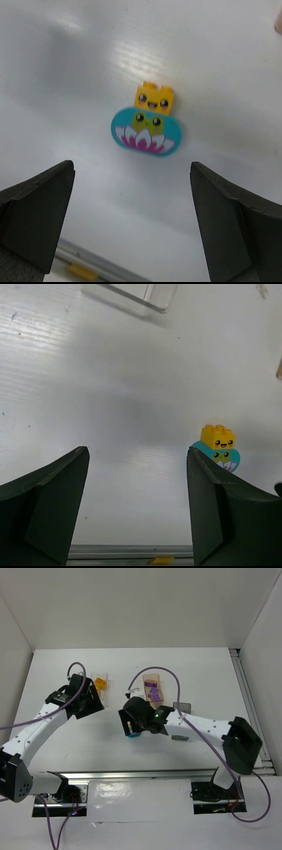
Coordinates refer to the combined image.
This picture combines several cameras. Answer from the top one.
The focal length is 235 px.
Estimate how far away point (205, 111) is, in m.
0.226
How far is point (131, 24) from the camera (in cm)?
21.9
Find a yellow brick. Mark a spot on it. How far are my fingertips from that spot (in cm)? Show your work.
Where the fingertips would meet: at (131, 166), depth ~ 14.9 cm
Yellow brick: at (154, 98), depth ~ 20.0 cm
Forward = object depth - fingertip depth = 20.0 - 14.9 = 5.1 cm
Right of the fingertips ~ 1.8 cm
Down from the fingertips ~ -5.2 cm
Distance = sqrt(forward**2 + right**2 + down**2) = sqrt(5.1**2 + 1.8**2 + (-5.2)**2) = 7.5 cm
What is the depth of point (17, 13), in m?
0.230
